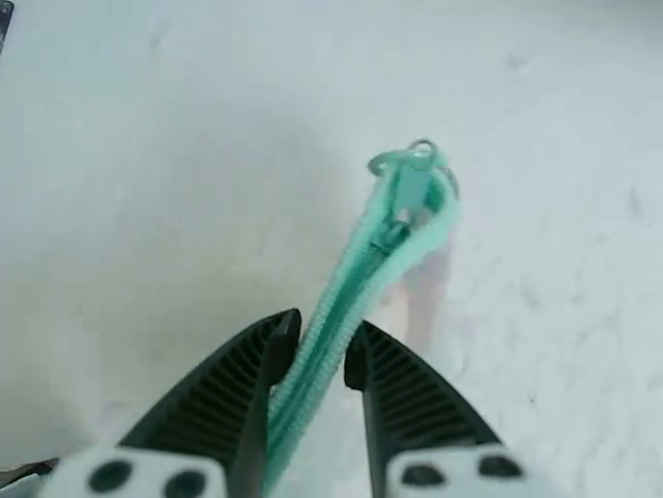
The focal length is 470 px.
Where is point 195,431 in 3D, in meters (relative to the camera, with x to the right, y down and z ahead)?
(-0.026, 0.033, 0.084)

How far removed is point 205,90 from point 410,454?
0.299 meters

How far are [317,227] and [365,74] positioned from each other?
0.108m

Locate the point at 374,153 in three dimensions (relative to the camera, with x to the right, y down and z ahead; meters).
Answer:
(0.022, -0.063, 0.308)

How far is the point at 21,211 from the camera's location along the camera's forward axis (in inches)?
12.58

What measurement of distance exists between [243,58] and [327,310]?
24.7 centimetres

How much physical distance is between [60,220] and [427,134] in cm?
25.3

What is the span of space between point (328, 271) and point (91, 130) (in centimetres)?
19.1

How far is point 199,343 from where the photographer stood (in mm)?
303

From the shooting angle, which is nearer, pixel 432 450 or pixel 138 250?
pixel 432 450

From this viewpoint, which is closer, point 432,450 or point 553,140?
point 432,450

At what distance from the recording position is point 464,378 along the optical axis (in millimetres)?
290

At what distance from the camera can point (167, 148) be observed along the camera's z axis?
0.318 metres

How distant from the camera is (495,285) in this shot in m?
0.294

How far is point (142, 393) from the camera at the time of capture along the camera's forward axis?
30.2 centimetres

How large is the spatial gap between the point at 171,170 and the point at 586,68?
282 millimetres

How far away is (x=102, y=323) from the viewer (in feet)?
1.010

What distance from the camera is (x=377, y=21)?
31.7 cm

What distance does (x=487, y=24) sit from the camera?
311 mm

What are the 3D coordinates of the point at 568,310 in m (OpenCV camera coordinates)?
(0.140, 0.038, 0.290)
